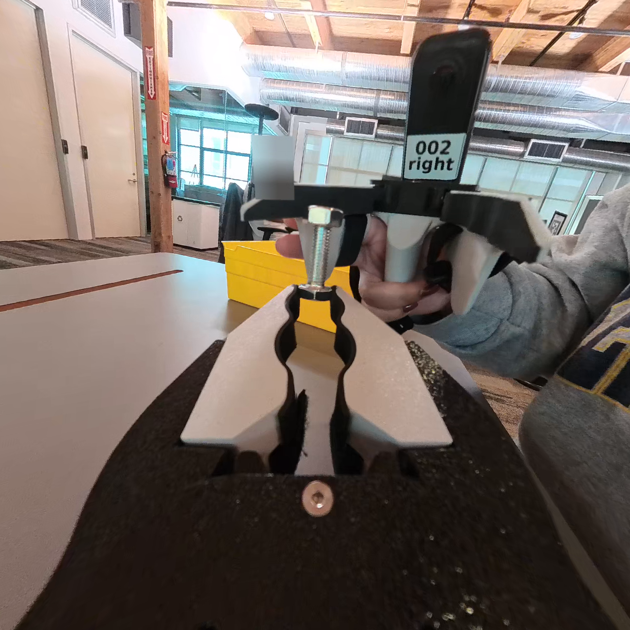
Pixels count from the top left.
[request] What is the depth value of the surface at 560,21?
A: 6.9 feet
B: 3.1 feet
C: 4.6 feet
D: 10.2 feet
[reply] D
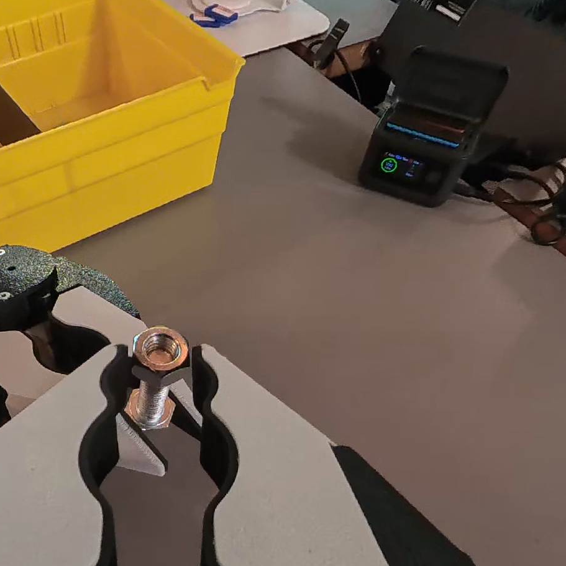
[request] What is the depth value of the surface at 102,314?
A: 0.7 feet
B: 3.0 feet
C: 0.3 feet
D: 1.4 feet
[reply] A
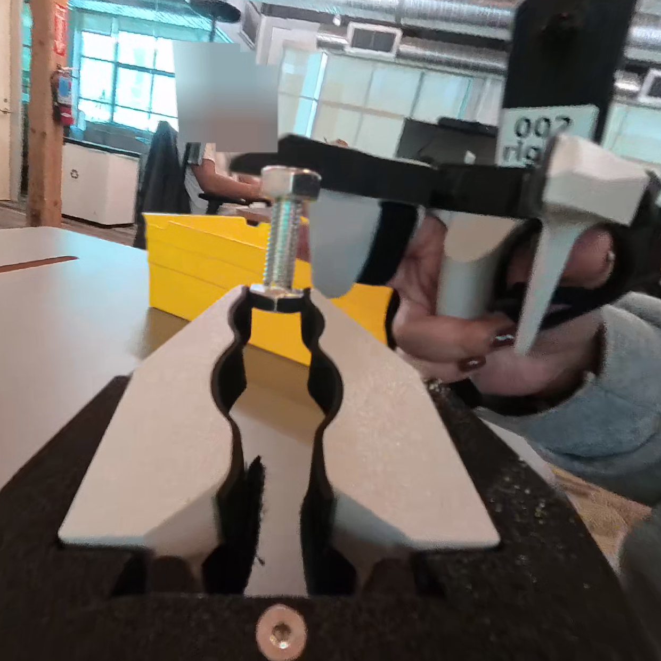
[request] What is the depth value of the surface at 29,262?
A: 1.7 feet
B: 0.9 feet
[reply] A
